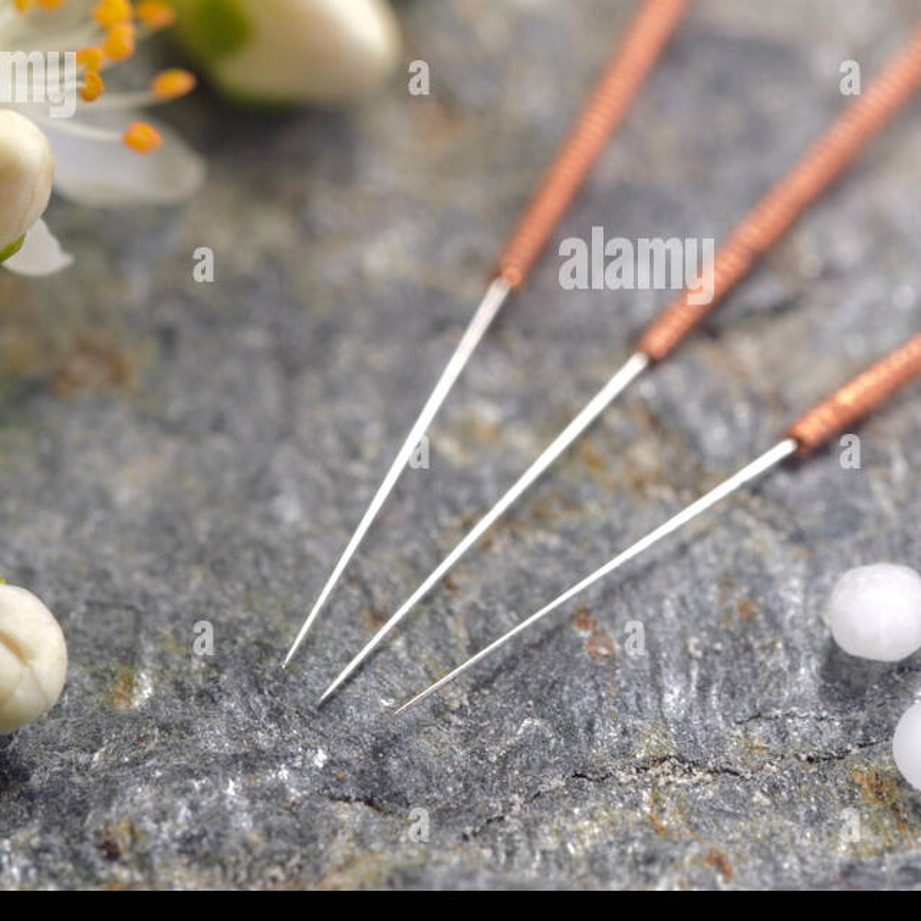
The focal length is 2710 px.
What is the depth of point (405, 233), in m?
0.088
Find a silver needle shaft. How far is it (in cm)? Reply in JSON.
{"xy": [625, 556], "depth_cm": 7.8}
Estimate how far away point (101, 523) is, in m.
0.079
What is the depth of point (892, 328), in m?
0.086
